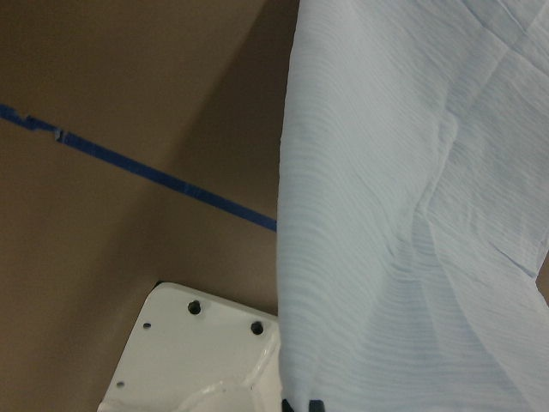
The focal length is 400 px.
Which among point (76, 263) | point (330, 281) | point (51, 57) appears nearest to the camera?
point (330, 281)

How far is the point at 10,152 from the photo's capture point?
289 millimetres

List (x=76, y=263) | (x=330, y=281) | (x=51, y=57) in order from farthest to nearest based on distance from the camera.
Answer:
(x=76, y=263) → (x=51, y=57) → (x=330, y=281)

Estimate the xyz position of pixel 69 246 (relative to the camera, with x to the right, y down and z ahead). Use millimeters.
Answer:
(-159, 30, 308)

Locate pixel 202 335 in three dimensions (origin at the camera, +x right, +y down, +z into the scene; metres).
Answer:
(-0.059, 0.103, 0.323)

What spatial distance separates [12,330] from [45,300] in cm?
3.6

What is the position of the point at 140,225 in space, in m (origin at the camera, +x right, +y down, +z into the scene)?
(-0.107, 0.013, 0.317)

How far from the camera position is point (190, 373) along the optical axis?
0.323 meters

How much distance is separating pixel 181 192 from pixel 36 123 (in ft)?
0.374

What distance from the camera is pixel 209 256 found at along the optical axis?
1.094ft

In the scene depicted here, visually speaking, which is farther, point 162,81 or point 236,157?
point 236,157

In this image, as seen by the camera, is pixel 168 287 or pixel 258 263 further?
pixel 258 263

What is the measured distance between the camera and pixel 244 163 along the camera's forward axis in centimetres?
32.9

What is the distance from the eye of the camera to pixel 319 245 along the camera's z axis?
7.64 inches

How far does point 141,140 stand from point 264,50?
0.392 ft

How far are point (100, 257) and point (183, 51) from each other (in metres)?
0.173

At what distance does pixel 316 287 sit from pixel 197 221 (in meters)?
0.170

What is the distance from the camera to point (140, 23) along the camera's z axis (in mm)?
292

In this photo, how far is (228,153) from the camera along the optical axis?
1.064 feet

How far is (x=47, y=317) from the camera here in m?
0.317

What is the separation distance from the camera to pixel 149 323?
0.316m

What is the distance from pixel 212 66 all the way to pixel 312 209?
0.167m

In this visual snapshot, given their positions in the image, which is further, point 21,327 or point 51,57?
point 21,327
